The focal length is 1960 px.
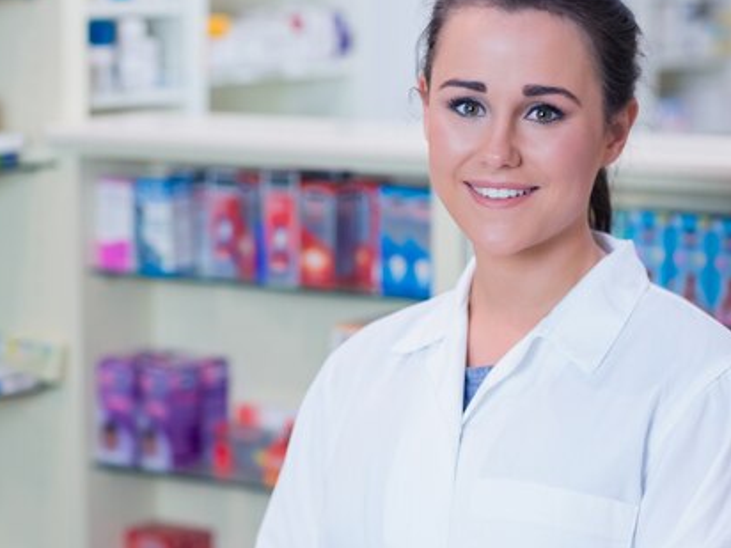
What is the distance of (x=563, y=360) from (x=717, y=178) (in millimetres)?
1373

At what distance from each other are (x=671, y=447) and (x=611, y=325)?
6.2 inches

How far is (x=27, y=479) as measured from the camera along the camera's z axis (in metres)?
4.28

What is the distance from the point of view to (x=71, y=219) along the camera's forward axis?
13.6 ft

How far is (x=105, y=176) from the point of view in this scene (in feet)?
13.7

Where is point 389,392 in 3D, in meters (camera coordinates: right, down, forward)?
(0.03, 0.13, 2.13)

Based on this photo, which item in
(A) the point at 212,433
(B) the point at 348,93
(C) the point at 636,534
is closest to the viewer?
(C) the point at 636,534

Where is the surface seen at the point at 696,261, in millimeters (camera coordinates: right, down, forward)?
(569, -21, 3384)

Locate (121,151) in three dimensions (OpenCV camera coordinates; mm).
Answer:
(-502, -252, 4025)

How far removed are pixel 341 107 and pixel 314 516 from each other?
4167mm

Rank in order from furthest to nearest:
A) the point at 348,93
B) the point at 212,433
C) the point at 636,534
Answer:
the point at 348,93, the point at 212,433, the point at 636,534

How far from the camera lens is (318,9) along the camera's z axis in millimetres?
6109

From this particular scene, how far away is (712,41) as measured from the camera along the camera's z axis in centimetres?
774

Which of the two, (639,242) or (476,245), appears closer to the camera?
(476,245)

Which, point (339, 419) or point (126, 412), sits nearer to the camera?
point (339, 419)

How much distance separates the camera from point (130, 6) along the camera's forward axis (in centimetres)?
462

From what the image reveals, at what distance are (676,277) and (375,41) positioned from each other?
121 inches

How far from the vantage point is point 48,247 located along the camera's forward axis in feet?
13.8

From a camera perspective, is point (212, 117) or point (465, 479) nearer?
point (465, 479)

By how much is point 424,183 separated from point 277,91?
250cm

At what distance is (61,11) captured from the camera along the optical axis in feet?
13.6

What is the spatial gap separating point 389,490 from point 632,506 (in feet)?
0.91

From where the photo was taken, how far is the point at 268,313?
4126 millimetres
